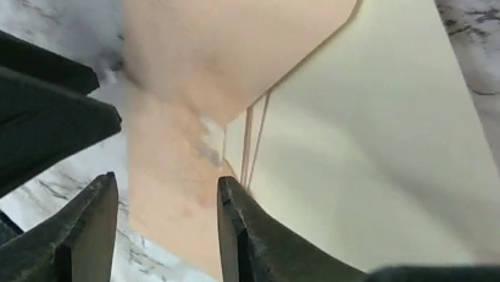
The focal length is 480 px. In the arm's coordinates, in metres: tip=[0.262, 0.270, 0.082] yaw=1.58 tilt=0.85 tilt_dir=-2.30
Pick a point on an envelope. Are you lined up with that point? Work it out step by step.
Envelope: pixel (293, 71)
Going straight down, the gripper lands at: (265, 134)
Error right in the picture ≈ 0.011 m
Error up in the picture ≈ 0.027 m
Picture right, in the arm's axes = (cos(yaw), sin(yaw)) = (cos(1.58), sin(1.58)) = (-0.009, 1.000)
Picture up, in the arm's axes = (-sin(yaw), cos(yaw)) = (-1.000, -0.009)
Move = error right × picture right + error up × picture up = 0.011 × (-0.009, 1.000) + 0.027 × (-1.000, -0.009) = (-0.027, 0.011) m
Target = tip + move = (0.262, 0.270) + (-0.027, 0.011) = (0.235, 0.281) m
Length of the move = √((-0.027)² + 0.011²) = 0.029 m
Lined up (within 0.02 m)? 0.029 ≥ 0.02, so no
